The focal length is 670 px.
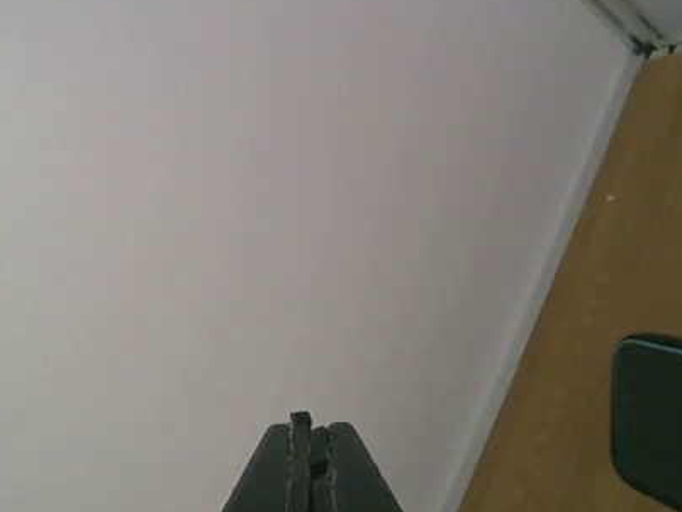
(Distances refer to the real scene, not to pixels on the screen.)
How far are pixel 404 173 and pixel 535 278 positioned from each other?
0.191m

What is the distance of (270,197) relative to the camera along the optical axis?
56.9cm

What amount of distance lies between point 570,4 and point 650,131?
0.172 metres

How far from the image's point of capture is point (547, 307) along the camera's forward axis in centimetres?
67.4

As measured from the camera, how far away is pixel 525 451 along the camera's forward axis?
1.999 feet

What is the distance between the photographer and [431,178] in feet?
2.130

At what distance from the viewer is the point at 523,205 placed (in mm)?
708

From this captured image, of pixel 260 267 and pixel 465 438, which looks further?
pixel 465 438

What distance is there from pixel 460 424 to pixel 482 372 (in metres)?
0.057

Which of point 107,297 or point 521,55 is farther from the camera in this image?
point 521,55

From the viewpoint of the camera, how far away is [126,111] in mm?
506

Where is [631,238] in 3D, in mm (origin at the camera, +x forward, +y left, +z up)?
(632, -271, 17)

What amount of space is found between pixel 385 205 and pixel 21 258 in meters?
0.318

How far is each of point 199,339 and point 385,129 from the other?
0.844ft

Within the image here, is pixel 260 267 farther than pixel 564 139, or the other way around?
pixel 564 139

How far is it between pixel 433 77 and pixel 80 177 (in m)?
0.345

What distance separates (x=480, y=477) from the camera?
63.3 cm

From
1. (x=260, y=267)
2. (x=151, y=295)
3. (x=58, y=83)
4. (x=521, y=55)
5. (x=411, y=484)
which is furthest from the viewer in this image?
(x=521, y=55)

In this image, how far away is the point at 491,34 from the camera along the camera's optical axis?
0.680m

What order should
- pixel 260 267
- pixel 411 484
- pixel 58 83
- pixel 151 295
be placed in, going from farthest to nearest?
pixel 411 484 → pixel 260 267 → pixel 151 295 → pixel 58 83

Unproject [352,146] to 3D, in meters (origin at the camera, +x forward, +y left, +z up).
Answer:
(0.605, -0.010, 0.100)

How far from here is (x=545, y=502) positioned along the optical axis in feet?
1.862

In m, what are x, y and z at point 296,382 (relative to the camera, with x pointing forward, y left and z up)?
(0.586, 0.040, -0.110)
